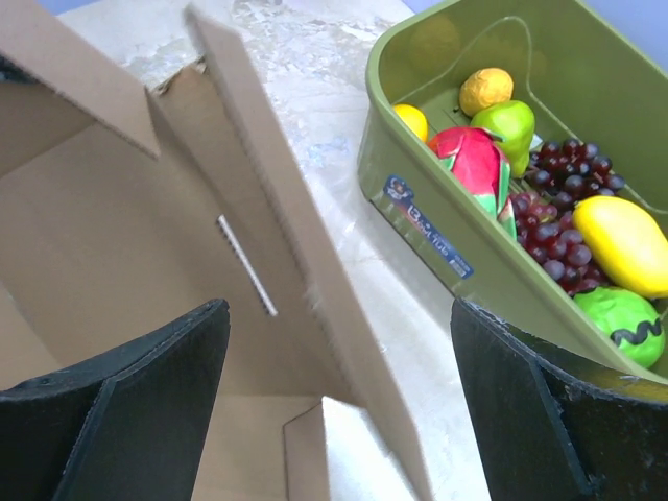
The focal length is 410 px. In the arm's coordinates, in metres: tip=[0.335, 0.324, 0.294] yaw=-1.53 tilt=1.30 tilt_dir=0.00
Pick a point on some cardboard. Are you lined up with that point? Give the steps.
Cardboard: at (121, 174)
Going straight down, the gripper lands at: (295, 389)
Gap right in the image ≈ -0.103 m
Gap up in the image ≈ 0.074 m
Image right, in the arm's axes = (cos(yaw), sin(yaw)) = (cos(-1.53), sin(-1.53)) = (0.041, -0.999)
Image up, in the arm's axes = (-sin(yaw), cos(yaw)) = (0.999, 0.041)
Move = gap right * image right + gap up * image up = -0.103 * (0.041, -0.999) + 0.074 * (0.999, 0.041) = (0.070, 0.106) m
New position = tip + move = (0.335, 0.324) + (0.070, 0.106) = (0.405, 0.430) m
Length of the move = sqrt(0.070^2 + 0.106^2) = 0.127 m
Lined up (within 0.02 m)? 0.127 >= 0.02, so no
